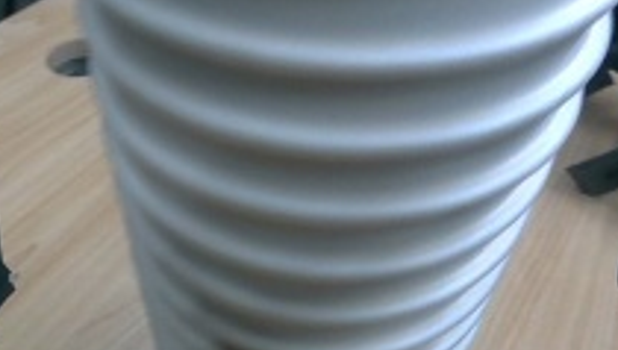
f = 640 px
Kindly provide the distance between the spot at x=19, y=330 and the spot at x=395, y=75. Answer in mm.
Around 285 mm.
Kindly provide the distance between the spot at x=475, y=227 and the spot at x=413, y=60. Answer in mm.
Around 42 mm.
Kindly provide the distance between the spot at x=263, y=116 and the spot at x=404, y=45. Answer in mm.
Around 20 mm.
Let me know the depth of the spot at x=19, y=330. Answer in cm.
Around 30.1 cm.
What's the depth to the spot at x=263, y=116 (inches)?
Around 3.2 in.
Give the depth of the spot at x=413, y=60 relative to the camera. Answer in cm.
Around 7.4 cm.
